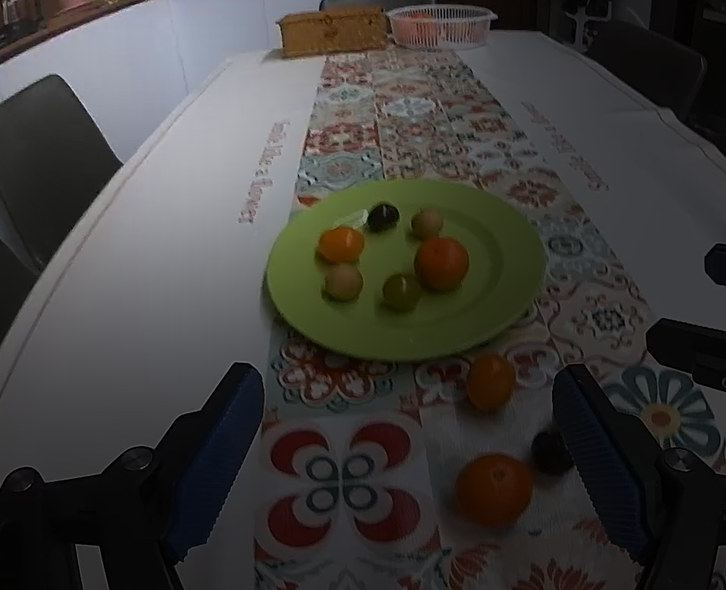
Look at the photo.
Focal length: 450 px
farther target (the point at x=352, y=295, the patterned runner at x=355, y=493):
the point at x=352, y=295
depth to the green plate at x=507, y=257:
344 millimeters
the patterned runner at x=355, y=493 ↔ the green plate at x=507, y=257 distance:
214 millimeters
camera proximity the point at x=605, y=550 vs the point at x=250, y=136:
the point at x=605, y=550
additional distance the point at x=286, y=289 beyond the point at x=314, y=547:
125 millimeters
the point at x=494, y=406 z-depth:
250 millimeters
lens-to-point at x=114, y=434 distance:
275 millimeters
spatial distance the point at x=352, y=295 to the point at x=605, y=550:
241 millimeters
